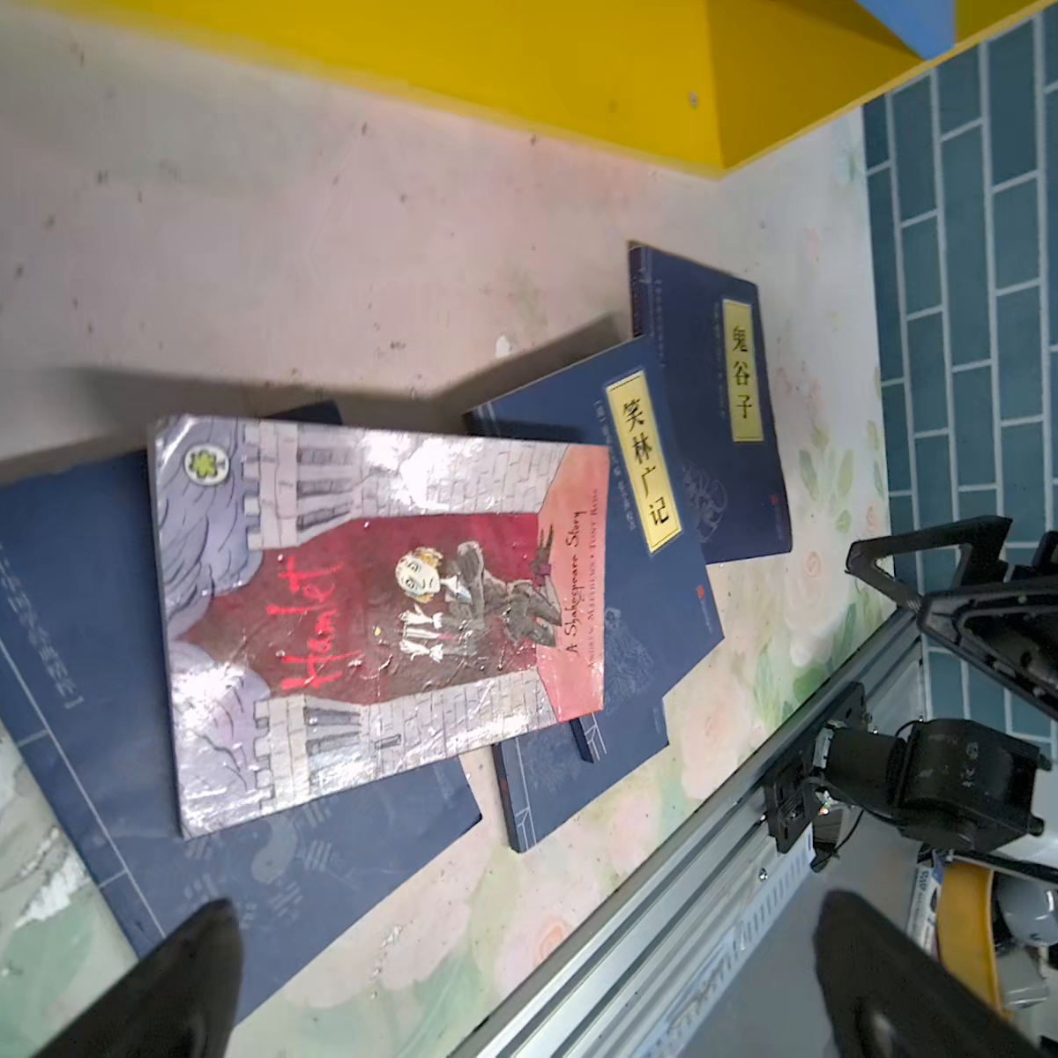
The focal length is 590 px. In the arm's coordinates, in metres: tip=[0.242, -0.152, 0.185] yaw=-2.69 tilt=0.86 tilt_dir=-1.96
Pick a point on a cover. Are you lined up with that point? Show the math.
Cover: at (382, 567)
Spot straight below the gripper: (253, 745)
Gap right in the image ≈ 0.043 m
Gap up in the image ≈ 0.059 m
Image right, in the arm's axes = (cos(yaw), sin(yaw)) = (cos(-2.69), sin(-2.69)) = (-0.900, -0.436)
Image up, in the arm's axes = (-sin(yaw), cos(yaw)) = (0.436, -0.900)
Move = gap right × image right + gap up × image up = 0.043 × (-0.900, -0.436) + 0.059 × (0.436, -0.900) = (-0.013, -0.072) m
Target = tip + move = (0.242, -0.152) + (-0.013, -0.072) = (0.229, -0.224) m
Distance to move = √((-0.013)² + (-0.072)²) = 0.073 m
Lined up (within 0.02 m)? 0.073 ≥ 0.02, so no
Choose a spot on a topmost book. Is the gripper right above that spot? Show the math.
Topmost book: at (693, 306)
Spot straight below the gripper: (253, 745)
Gap right in the image ≈ 0.265 m
Gap up in the image ≈ 0.228 m
Image right, in the arm's axes = (cos(yaw), sin(yaw)) = (cos(-2.69), sin(-2.69)) = (-0.900, -0.436)
Image up, in the arm's axes = (-sin(yaw), cos(yaw)) = (0.436, -0.900)
Move = gap right × image right + gap up × image up = 0.265 × (-0.900, -0.436) + 0.228 × (0.436, -0.900) = (-0.139, -0.321) m
Target = tip + move = (0.242, -0.152) + (-0.139, -0.321) = (0.103, -0.473) m
Distance to move = √((-0.139)² + (-0.321)²) = 0.350 m
Lined up (within 0.02 m)? 0.350 ≥ 0.02, so no
